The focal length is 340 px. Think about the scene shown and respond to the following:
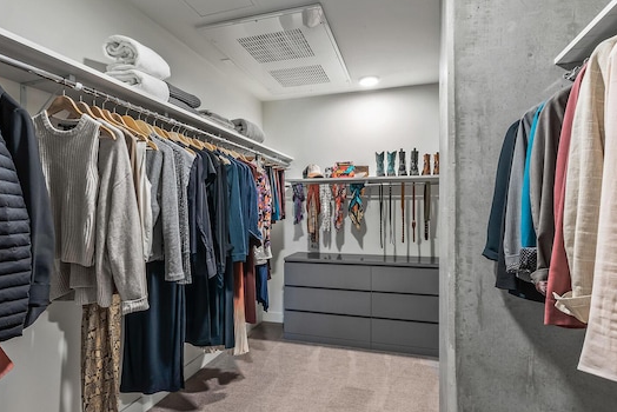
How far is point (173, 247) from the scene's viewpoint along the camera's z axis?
1.51m

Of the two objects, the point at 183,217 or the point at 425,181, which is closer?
the point at 183,217

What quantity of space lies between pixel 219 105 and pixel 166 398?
2335mm

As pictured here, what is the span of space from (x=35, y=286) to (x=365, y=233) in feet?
9.94

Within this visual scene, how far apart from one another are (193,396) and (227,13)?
256cm

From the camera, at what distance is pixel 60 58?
1.18 m

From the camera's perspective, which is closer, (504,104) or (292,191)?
(504,104)

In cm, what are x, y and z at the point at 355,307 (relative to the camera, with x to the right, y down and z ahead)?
(43, 94, 316)

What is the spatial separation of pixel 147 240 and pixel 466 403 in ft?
4.74

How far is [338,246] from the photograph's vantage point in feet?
12.4

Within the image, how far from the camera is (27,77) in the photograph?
4.52ft

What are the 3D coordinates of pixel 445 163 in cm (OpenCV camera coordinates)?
(61, -19, 150)

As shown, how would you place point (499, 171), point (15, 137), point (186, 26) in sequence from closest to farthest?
point (15, 137)
point (499, 171)
point (186, 26)

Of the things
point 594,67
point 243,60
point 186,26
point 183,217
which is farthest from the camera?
point 243,60

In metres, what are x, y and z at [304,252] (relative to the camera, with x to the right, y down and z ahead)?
(-0.05, 0.52, 3.85)

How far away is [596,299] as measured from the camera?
674 millimetres

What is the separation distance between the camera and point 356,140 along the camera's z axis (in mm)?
3745

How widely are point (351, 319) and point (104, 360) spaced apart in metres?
2.14

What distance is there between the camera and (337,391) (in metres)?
2.40

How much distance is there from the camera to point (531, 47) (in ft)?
4.24

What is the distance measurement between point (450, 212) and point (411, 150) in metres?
2.32

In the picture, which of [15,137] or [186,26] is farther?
[186,26]

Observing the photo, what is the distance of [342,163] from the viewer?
145 inches
